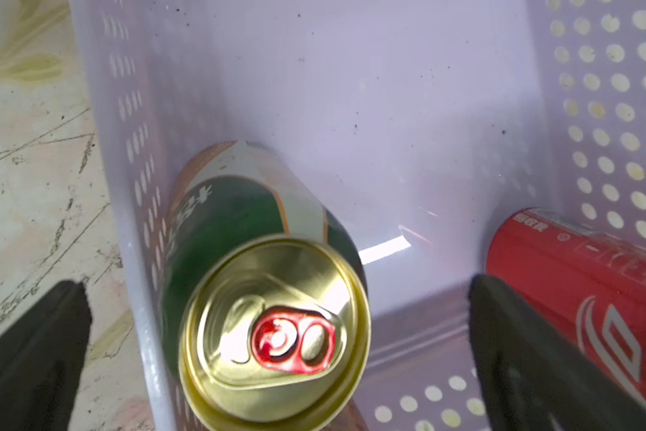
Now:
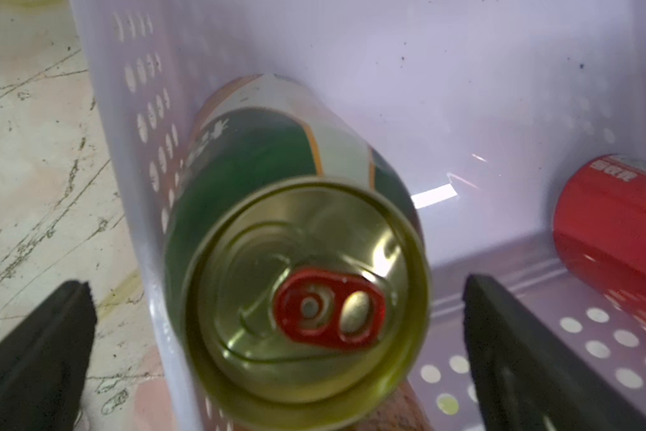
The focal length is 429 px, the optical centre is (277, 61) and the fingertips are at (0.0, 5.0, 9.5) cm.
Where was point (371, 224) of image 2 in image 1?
[324, 270]
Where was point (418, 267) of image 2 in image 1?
[361, 304]
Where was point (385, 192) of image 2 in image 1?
[335, 246]
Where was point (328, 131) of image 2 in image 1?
[292, 196]
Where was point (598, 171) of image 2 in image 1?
[519, 223]
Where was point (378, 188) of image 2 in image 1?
[330, 242]
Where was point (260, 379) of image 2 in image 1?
[239, 403]
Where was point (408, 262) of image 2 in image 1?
[353, 300]
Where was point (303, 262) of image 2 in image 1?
[272, 302]
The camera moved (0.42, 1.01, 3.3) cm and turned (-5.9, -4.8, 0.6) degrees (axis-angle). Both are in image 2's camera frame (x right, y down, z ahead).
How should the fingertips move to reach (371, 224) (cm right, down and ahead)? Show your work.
Match in image 1: (324, 270)
Lens distortion: small
Without the rotation = (324, 270) rotated by (5.9, 4.8, -0.6) degrees = (360, 219)
Parallax in x = 360 - 371 = -11 px
Pixels from centre = 360 - 277 = 83 px
Depth = (focal length × move right - pixels from centre × move ahead) / parallax = (429 × 0.42 - 83 × 3.3) / (-11) = (180.18 - 273.9) / (-11) = -93.72 / (-11) = 8.5 cm
Right of the camera ≈ 1.9 cm
Down from the camera ≈ 3.0 cm
From the fingertips = (right, down, depth) - fingertips = (1.9, 3.0, 8.5) - (0.0, 5.0, 9.5) = (1.9, -2.0, -1.0) cm
Between the fingers? no
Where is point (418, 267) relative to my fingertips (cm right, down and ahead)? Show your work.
Match in image 1: (361, 304)
Lens distortion: small
Without the rotation = (361, 304) rotated by (5.9, 4.8, -0.6) degrees = (396, 252)
Parallax in x = 396 - 418 = -22 px
Pixels from centre = 396 - 277 = 119 px
Depth = (focal length × move right - pixels from centre × move ahead) / parallax = (429 × 0.42 - 119 × 3.3) / (-22) = (180.18 - 392.7) / (-22) = -212.52 / (-22) = 9.7 cm
Right of the camera ≈ 3.2 cm
Down from the camera ≈ 4.4 cm
From the fingertips = (right, down, depth) - fingertips = (3.2, 4.4, 9.7) - (0.0, 5.0, 9.5) = (3.2, -0.6, 0.2) cm
Between the fingers? maybe
